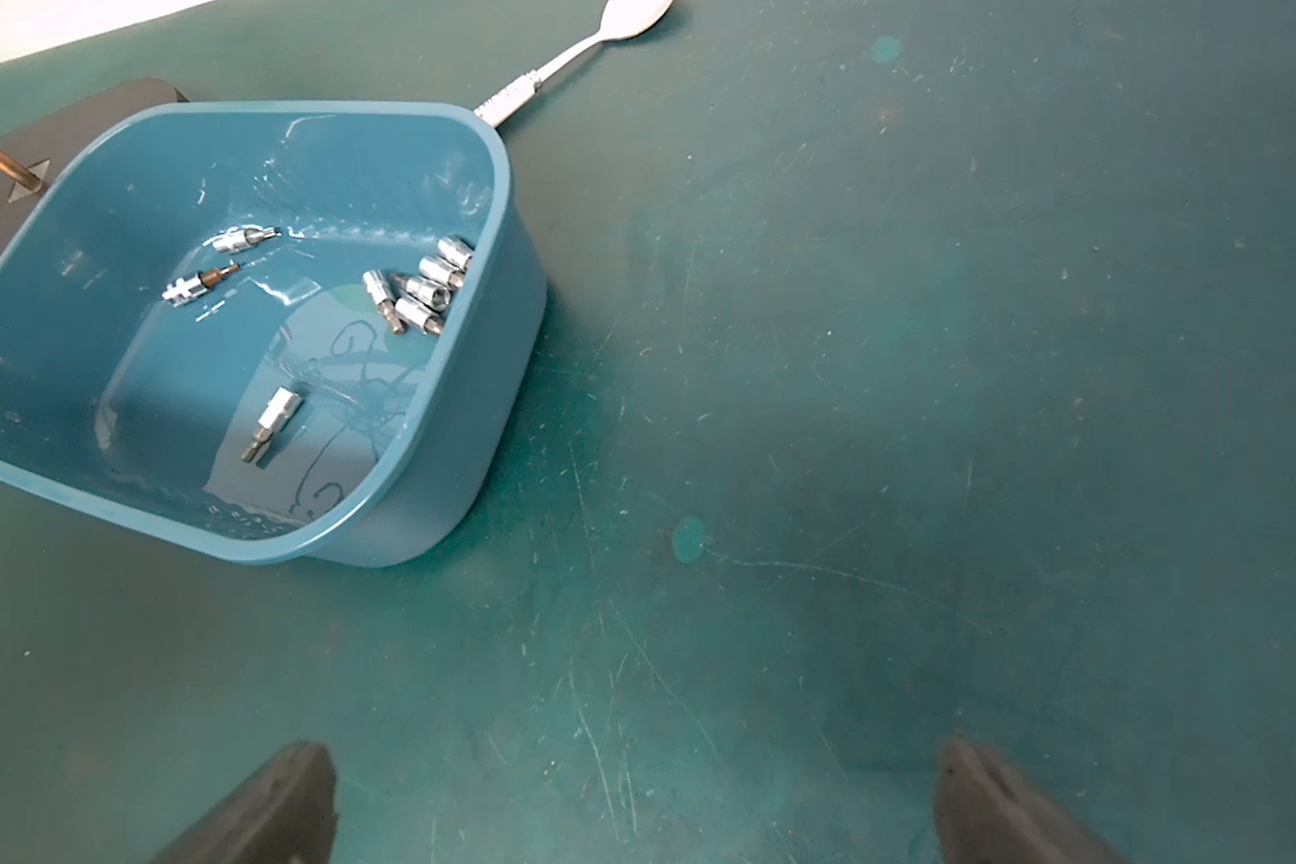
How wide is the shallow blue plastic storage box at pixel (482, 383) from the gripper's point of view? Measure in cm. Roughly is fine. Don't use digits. Seventeen centimetres.
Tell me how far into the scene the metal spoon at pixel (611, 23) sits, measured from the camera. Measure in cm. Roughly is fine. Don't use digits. Thirty-three centimetres.
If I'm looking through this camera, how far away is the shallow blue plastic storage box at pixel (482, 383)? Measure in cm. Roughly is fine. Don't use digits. Twenty-two centimetres.
